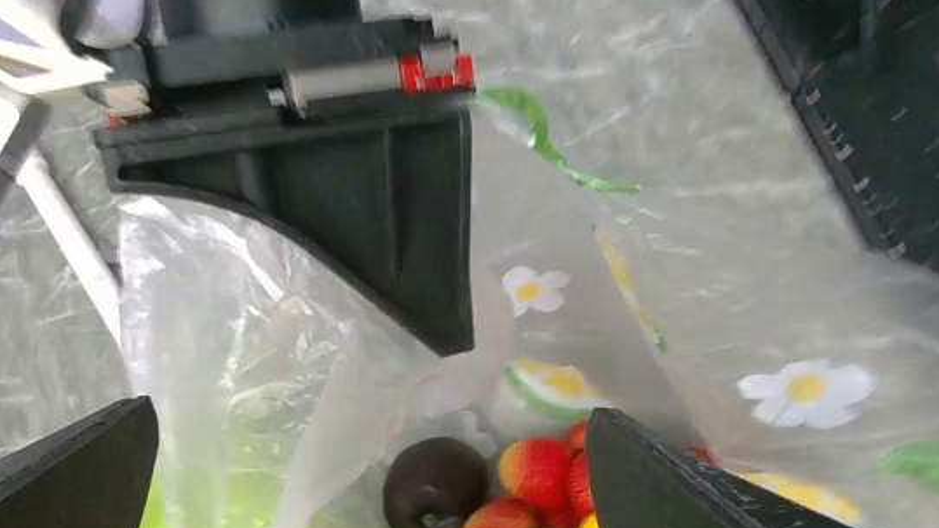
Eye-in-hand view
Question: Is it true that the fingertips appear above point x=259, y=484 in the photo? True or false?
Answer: True

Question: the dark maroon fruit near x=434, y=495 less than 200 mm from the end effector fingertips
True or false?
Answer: False

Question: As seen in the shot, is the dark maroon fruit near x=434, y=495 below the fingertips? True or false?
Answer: True

